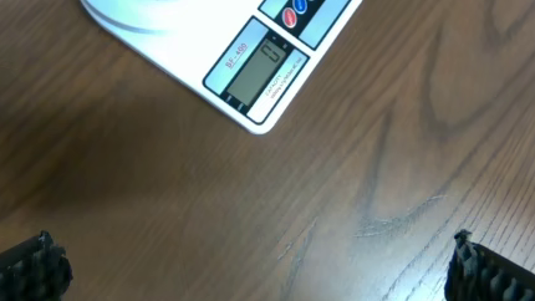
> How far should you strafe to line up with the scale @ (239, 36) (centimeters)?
left: 1.6 centimeters
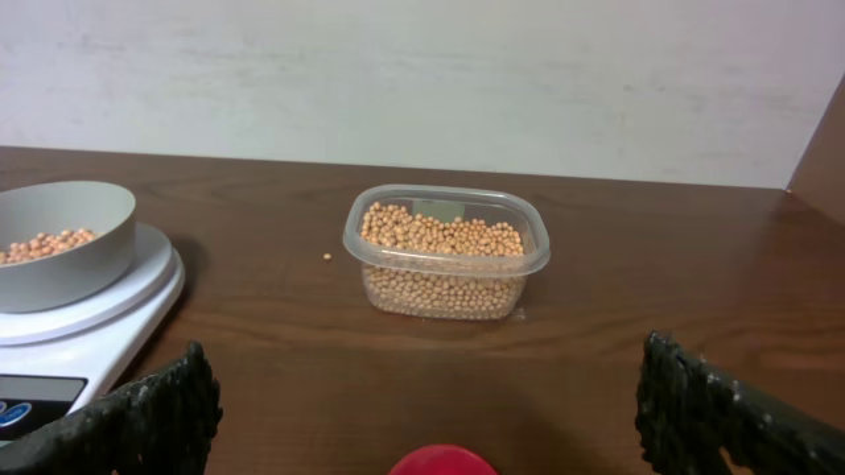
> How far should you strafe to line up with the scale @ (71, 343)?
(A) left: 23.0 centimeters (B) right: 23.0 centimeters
A
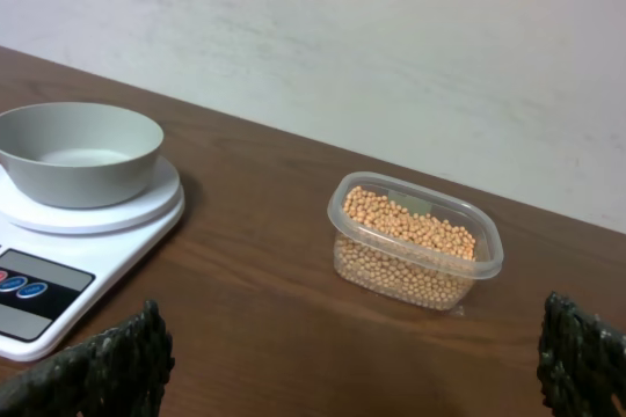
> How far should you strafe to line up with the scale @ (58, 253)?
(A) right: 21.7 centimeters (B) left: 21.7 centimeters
B
